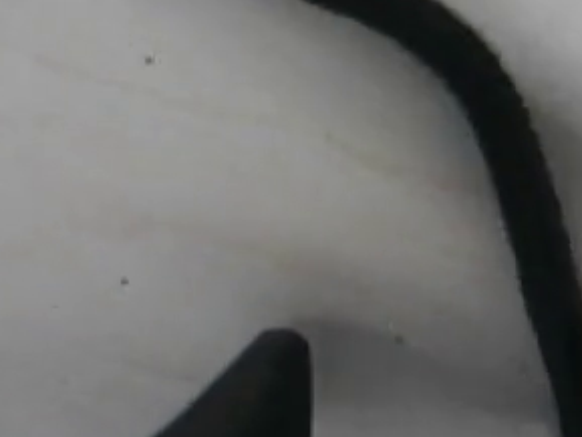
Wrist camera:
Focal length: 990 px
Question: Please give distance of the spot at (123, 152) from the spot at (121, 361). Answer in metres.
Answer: approx 0.028 m

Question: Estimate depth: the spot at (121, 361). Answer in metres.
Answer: 0.131 m, roughly.

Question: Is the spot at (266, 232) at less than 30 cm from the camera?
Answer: yes

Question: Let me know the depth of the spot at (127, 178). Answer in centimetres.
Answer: Depth: 12.2 cm.

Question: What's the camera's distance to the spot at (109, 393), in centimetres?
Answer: Roughly 13.3 cm from the viewpoint.

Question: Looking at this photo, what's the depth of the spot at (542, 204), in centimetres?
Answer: 11.7 cm.

